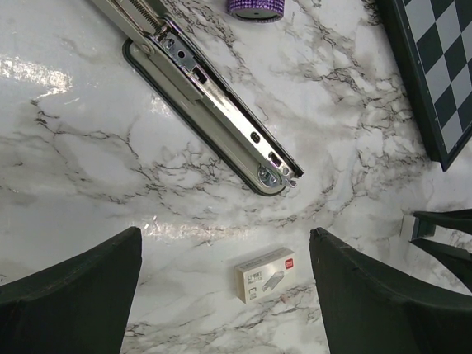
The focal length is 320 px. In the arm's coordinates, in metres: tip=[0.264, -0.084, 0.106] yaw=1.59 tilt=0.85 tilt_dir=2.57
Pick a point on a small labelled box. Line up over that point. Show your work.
Small labelled box: at (267, 274)
Going straight down, the gripper lands at: (160, 198)
Gap right in the picture ≈ 0.084 m
Gap up in the picture ≈ -0.073 m
Picture right, in the arm's axes = (cos(yaw), sin(yaw)) = (cos(1.59), sin(1.59)) = (-0.019, 1.000)
Picture up, in the arm's axes = (-sin(yaw), cos(yaw)) = (-1.000, -0.019)
Move = gap right × picture right + gap up × picture up = 0.084 × (-0.019, 1.000) + (-0.073) × (-1.000, -0.019) = (0.071, 0.085) m
New position = tip + move = (0.264, -0.084) + (0.071, 0.085) = (0.335, 0.001) m
Length of the move = √(0.071² + 0.085²) = 0.111 m
Lined up before the move (within 0.02 m)? 0.111 ≥ 0.02, so no
